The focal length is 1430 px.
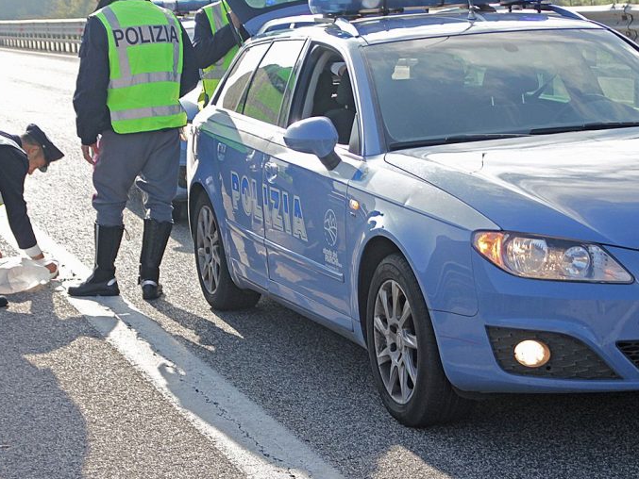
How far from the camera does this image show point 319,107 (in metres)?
6.47

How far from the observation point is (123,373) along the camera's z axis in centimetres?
629

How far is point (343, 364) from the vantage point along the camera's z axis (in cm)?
624

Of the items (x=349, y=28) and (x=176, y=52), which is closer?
(x=349, y=28)

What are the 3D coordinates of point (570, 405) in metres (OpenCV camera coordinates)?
(0.94, 0.62, 5.32)

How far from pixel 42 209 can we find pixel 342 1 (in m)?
5.46

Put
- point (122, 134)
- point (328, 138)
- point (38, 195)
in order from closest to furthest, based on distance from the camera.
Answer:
1. point (328, 138)
2. point (122, 134)
3. point (38, 195)

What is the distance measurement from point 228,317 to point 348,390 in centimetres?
171

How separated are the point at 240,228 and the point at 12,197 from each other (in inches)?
86.8

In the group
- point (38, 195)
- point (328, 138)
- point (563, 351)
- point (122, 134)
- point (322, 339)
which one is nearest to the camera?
point (563, 351)

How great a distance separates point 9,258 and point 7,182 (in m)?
0.46

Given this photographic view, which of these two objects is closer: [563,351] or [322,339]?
[563,351]

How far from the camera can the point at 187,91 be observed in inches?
327

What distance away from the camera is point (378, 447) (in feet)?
16.3

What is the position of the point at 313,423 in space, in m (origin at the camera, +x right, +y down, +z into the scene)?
(-0.02, 0.68, 5.31)

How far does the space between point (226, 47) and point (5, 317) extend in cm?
294

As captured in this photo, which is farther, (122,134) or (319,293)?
(122,134)

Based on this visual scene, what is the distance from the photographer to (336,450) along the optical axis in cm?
496

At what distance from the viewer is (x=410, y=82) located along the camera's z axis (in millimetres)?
5901

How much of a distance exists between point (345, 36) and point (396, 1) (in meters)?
0.45

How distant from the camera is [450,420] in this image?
511cm

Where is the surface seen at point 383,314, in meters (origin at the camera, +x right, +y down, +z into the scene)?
(0.24, 0.28, 5.31)

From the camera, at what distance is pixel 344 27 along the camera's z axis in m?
6.43
